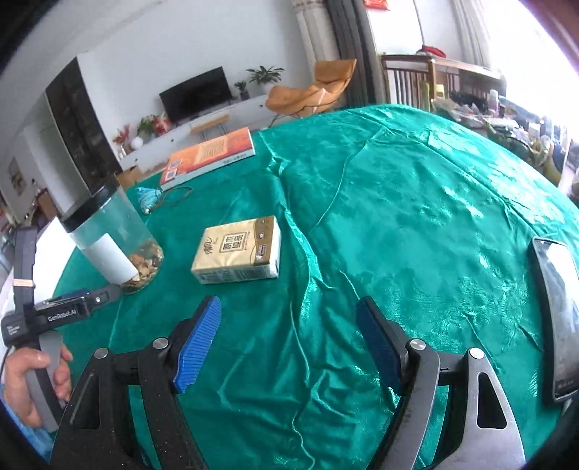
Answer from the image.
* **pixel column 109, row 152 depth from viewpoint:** 229.7 centimetres
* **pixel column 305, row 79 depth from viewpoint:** 237.7 centimetres
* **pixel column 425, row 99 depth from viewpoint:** 144.7 centimetres
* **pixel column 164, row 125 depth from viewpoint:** 234.1 centimetres
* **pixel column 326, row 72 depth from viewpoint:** 181.0 centimetres
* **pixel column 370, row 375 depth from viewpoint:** 10.7 centimetres
